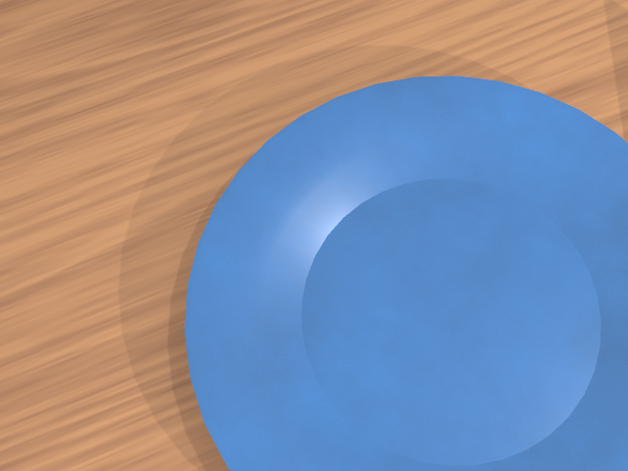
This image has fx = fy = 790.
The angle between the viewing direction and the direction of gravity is 23 degrees.
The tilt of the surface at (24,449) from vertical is 90 degrees.
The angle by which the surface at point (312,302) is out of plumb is 90 degrees.
